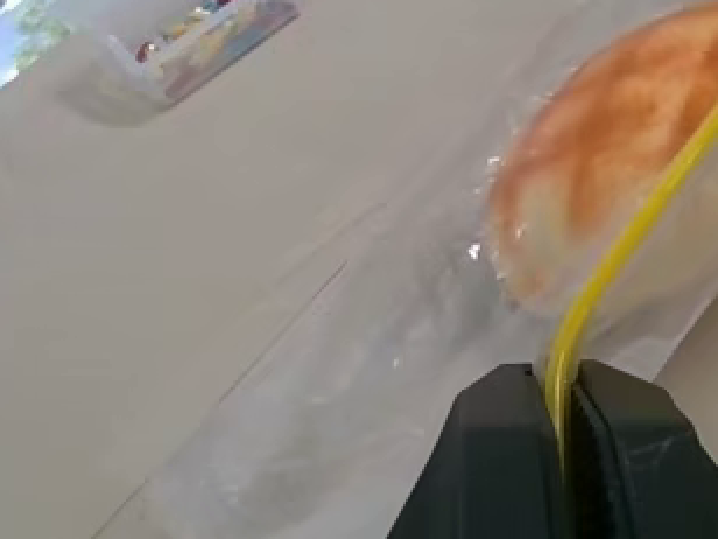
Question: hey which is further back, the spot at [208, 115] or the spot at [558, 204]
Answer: The spot at [208, 115].

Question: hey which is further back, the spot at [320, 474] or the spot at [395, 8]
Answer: The spot at [395, 8].

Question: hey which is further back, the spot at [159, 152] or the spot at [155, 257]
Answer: The spot at [159, 152].

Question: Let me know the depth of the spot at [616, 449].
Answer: 0.073 meters.

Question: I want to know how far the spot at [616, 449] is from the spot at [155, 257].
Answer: 0.302 meters.

